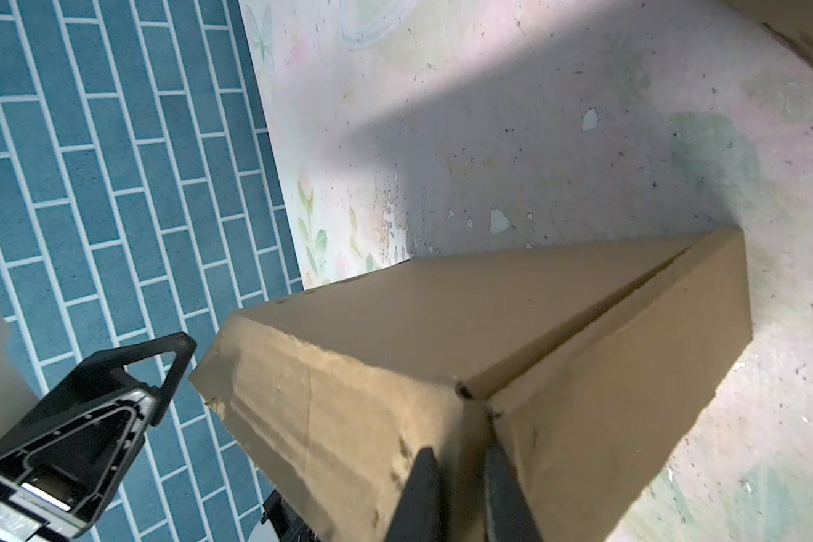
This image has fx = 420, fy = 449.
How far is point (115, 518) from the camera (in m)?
0.604
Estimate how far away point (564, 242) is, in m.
0.267
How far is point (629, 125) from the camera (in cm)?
21.8
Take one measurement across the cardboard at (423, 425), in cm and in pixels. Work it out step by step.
Actual span ~ 20.3 cm
Edge pixels: (240, 444), (711, 397)
Span in the image = sqrt((711 - 240)**2 + (444 - 397)**2) = 473 px
